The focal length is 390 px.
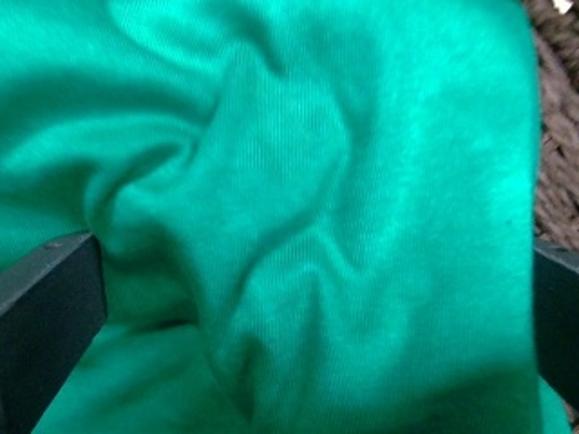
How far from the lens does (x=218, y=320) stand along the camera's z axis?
7.7 centimetres

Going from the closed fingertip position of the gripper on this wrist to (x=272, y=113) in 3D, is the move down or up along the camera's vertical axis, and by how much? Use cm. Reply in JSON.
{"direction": "up", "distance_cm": 2.8}

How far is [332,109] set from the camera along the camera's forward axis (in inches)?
3.12

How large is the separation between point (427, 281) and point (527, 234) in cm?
1.8

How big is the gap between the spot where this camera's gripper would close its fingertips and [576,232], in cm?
8.7

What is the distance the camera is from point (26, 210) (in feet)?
0.237

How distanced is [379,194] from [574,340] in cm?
4.4

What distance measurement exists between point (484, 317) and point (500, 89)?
4.6 centimetres

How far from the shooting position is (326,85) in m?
0.079

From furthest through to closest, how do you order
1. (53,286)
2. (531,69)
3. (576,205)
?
(576,205), (531,69), (53,286)

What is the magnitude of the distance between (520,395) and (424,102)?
5.4cm

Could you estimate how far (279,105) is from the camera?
0.077m

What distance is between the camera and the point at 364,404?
2.86 inches

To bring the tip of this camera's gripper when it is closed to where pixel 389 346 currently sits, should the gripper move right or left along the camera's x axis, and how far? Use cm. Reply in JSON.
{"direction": "right", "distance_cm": 1.8}

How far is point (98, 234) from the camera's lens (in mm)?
75

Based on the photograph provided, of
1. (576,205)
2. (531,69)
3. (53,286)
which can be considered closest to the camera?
(53,286)

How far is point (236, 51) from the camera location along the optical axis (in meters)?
0.078

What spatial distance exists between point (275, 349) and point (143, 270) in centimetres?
3.2

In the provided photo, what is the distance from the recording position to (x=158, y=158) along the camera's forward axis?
2.84 inches

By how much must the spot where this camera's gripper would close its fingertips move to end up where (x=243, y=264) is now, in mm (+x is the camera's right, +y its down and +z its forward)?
(-10, 2, -38)

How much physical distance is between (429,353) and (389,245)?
0.067 feet

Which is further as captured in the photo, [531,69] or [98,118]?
[531,69]

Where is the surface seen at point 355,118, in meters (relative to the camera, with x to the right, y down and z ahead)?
(0.013, -0.020, 0.079)

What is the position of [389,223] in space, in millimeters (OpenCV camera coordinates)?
(19, 1, 77)

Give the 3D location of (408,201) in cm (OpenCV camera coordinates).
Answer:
(2.2, -0.3, 7.7)

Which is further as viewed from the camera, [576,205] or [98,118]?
[576,205]

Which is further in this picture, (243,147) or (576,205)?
(576,205)
